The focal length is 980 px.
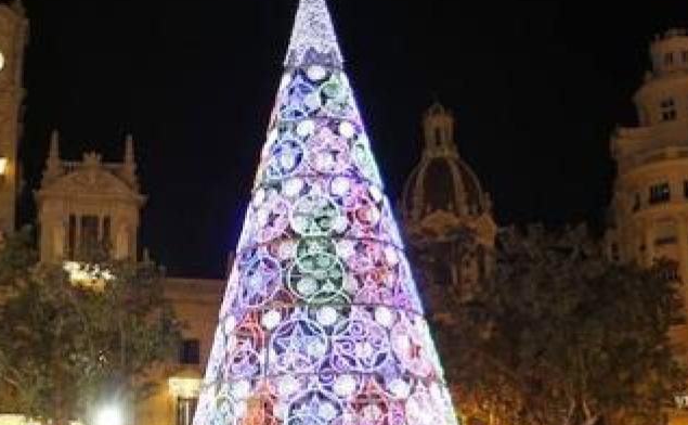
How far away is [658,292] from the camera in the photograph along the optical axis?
3653 centimetres

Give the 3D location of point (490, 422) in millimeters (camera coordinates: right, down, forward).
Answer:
(5288, 7659, 36137)

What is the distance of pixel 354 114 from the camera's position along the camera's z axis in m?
18.0

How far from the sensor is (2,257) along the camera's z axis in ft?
112

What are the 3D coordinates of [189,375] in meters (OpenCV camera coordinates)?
(-7.13, 7.52, 44.29)

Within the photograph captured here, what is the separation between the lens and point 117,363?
31957 mm

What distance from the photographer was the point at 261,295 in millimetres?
16960

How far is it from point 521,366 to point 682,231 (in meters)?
25.4

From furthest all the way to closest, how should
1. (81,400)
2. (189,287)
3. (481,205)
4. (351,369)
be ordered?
1. (481,205)
2. (189,287)
3. (81,400)
4. (351,369)

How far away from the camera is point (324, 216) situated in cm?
1713

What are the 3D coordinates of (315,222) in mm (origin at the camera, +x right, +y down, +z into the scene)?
(-500, 182, 17074)

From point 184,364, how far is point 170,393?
1.49 metres

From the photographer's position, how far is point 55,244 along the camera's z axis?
43700 millimetres

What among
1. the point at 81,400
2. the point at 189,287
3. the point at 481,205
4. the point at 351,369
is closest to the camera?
the point at 351,369

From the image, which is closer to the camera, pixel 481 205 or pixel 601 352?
pixel 601 352

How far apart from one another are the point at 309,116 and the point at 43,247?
29351 millimetres

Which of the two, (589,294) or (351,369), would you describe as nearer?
(351,369)

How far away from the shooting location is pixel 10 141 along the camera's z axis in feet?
155

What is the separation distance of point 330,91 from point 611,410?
73.0ft

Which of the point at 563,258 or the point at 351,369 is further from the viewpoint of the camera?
the point at 563,258

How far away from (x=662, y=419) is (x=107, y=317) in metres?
21.0

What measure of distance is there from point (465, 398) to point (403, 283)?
19.0 m

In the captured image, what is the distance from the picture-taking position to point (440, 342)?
35.1m
